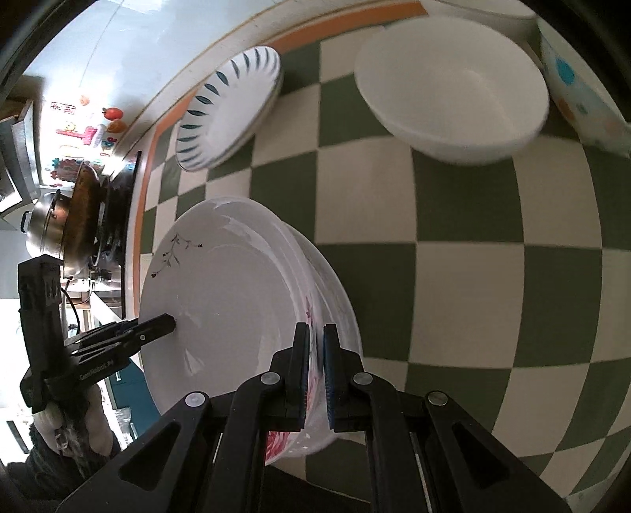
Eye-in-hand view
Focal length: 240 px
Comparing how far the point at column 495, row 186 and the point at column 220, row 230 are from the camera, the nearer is the point at column 495, row 186.
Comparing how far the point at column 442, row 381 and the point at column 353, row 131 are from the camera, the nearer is the point at column 442, row 381.
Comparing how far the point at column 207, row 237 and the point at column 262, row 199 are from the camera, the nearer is the point at column 207, row 237.
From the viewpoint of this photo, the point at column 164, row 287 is 18.6 cm away.
